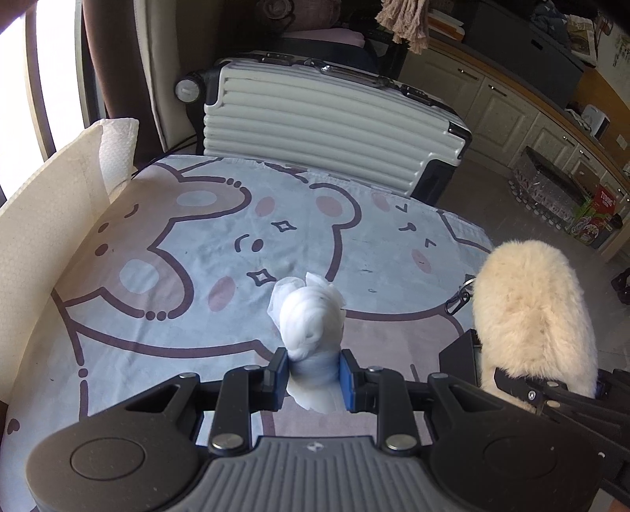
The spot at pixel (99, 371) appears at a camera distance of 0.256 m.
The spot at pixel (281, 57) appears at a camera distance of 0.427 m.
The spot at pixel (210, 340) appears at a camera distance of 0.308 m.
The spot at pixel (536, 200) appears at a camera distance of 1.066 m.
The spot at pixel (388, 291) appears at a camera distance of 0.397 m.
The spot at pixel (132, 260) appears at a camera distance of 0.345 m.
